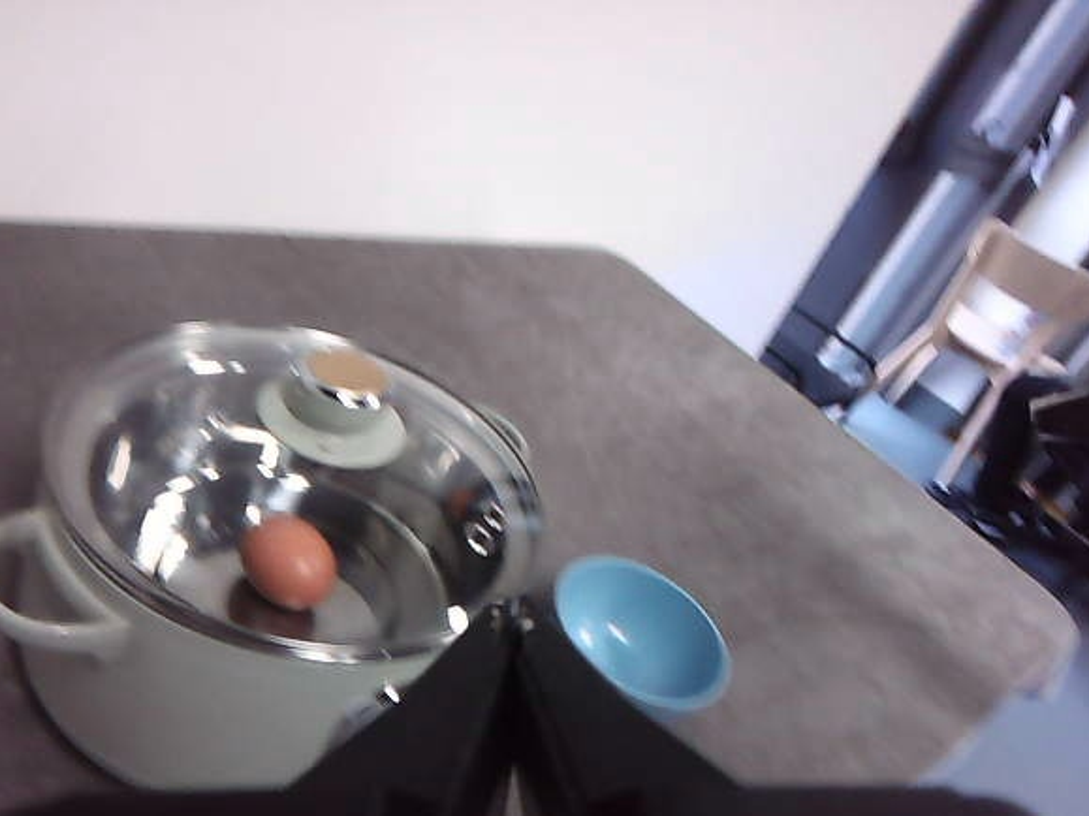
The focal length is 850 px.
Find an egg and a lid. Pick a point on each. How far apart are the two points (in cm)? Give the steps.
Egg: at (290, 563), depth ~ 47.1 cm
Lid: at (209, 431), depth ~ 46.2 cm
Offset in the image plane ~ 8.3 cm
Depth offset = 47.1 - 46.2 = 0.9 cm
Total distance = sqrt(offset in the image plane**2 + depth offset**2) = sqrt(8.3**2 + 0.9**2) = 8.3 cm
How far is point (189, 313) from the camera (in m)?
0.729
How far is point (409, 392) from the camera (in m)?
0.510
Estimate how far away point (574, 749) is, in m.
0.085
